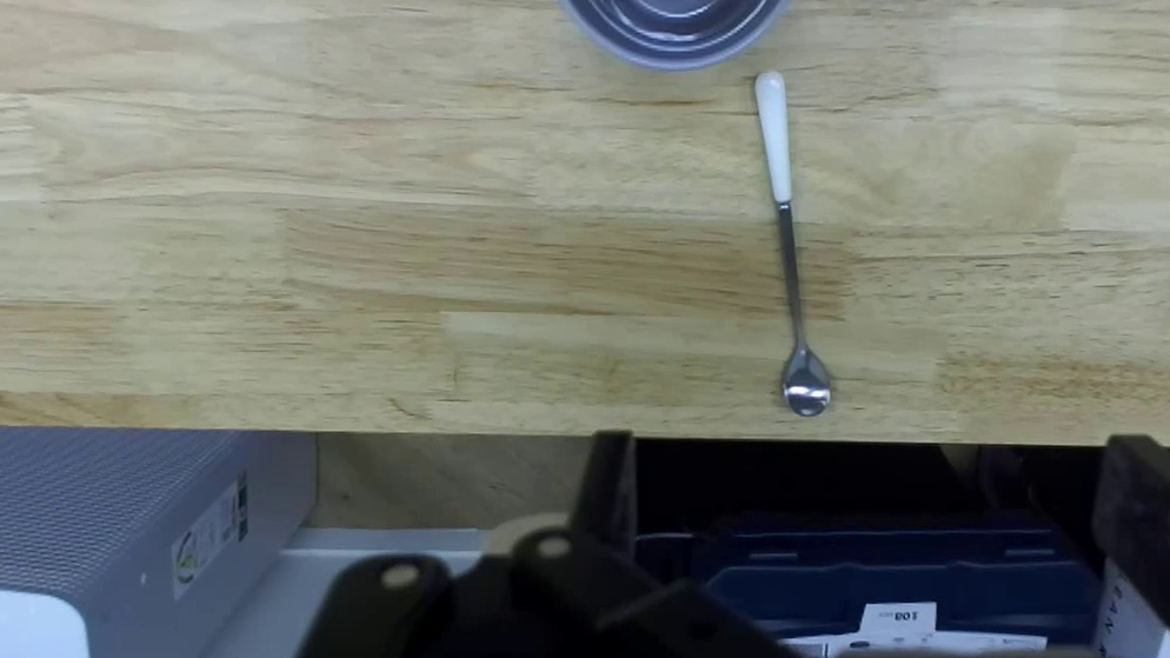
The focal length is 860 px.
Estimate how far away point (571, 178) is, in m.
0.42
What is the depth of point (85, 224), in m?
0.42
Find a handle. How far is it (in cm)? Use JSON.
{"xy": [770, 81], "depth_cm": 39.6}
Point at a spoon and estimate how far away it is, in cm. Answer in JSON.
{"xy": [806, 379], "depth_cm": 45.2}
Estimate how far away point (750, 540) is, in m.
0.78
